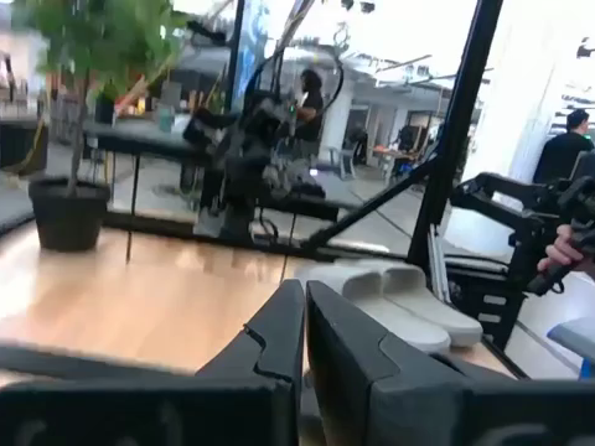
1. Could you check if pixel (226, 223) is closer to the camera than 0.53 m?
no
2. Check which of pixel (350, 392) and pixel (206, 228) is farther from the camera.
pixel (206, 228)
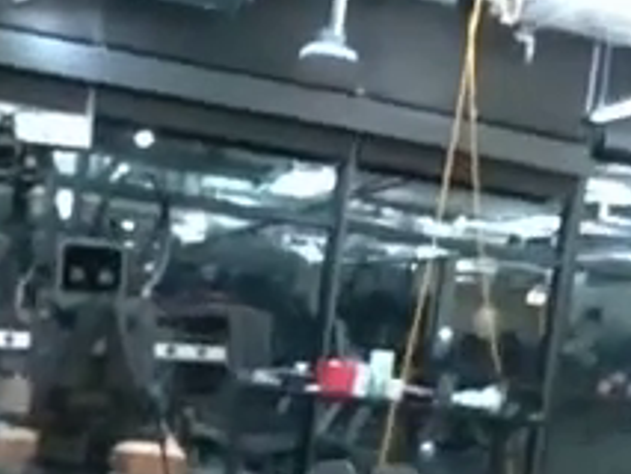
3. Could you check if pixel (208, 125) is closer to the camera than 3 m?
no
4. Check which of pixel (579, 362) and pixel (45, 268) is farther from the camera.
pixel (579, 362)
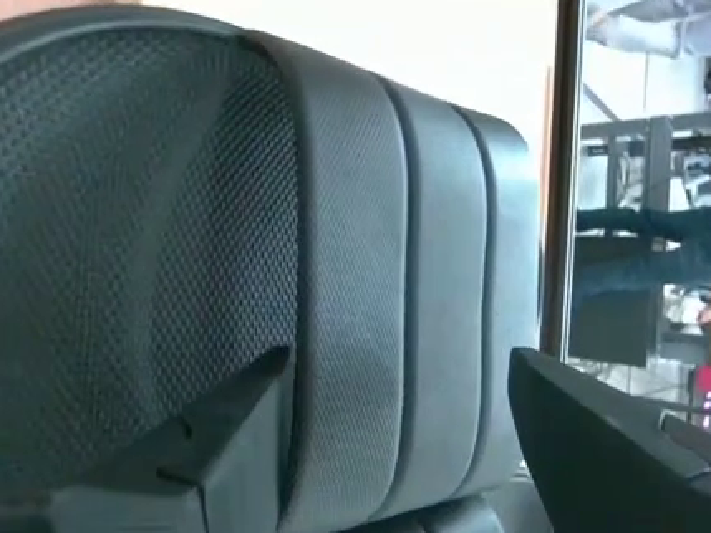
5. Could you check if pixel (257, 252) is closer to the camera than 0.081 m?
no
6. Check which of pixel (275, 505) and pixel (569, 232) is farther from the camera.
pixel (569, 232)
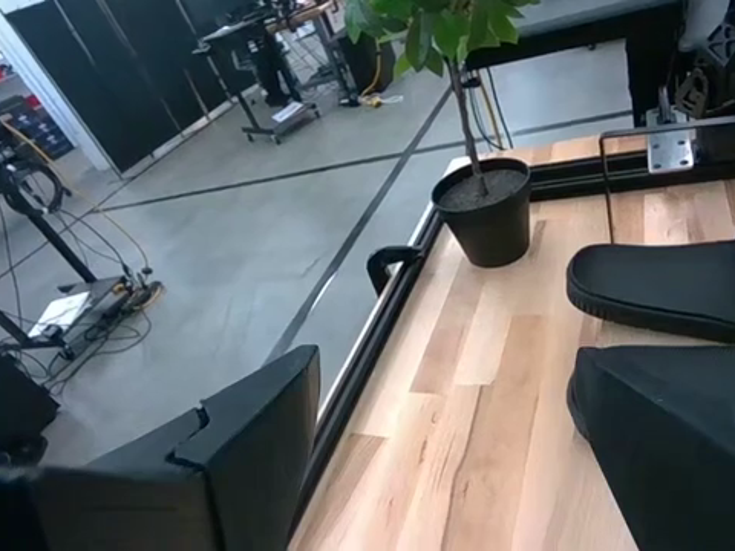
7. Could you check if pixel (392, 398) is closer to the camera than 0.24 m?
no
8. Check which of pixel (366, 420) and pixel (539, 133) is farther from the camera.
pixel (539, 133)
